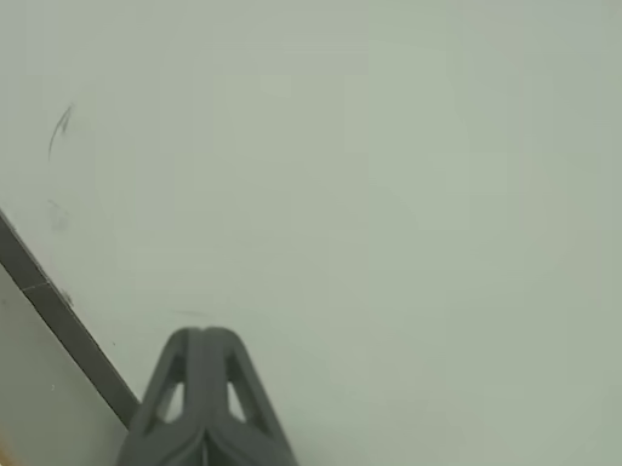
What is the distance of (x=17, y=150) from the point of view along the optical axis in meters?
0.584

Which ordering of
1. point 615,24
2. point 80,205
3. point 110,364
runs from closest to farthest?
point 615,24
point 80,205
point 110,364

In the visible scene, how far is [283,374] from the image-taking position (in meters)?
0.736

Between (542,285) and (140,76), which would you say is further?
(542,285)

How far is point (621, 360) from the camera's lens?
2.237 feet

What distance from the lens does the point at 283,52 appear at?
1.722ft

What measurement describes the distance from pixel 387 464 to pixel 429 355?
0.677 feet

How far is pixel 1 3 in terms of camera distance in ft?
1.657

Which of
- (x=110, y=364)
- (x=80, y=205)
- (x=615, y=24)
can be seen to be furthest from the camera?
(x=110, y=364)

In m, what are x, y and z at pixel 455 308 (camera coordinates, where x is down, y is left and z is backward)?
(0.082, -0.151, -0.662)

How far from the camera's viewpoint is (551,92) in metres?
0.535

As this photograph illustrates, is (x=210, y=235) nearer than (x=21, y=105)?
No

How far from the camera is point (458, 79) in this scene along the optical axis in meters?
0.532

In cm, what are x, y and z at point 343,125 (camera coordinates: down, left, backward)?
(-9.7, -2.8, -55.9)

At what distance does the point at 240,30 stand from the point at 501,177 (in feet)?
0.884

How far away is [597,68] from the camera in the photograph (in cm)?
52.1

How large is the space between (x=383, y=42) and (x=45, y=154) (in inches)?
13.64

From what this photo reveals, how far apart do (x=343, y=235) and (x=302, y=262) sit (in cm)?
5.4

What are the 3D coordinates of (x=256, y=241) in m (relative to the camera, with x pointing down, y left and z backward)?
(0.010, 0.058, -0.632)

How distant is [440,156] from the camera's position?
0.571m

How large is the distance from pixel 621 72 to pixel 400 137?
0.177 m

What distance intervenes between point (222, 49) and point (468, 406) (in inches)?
19.80
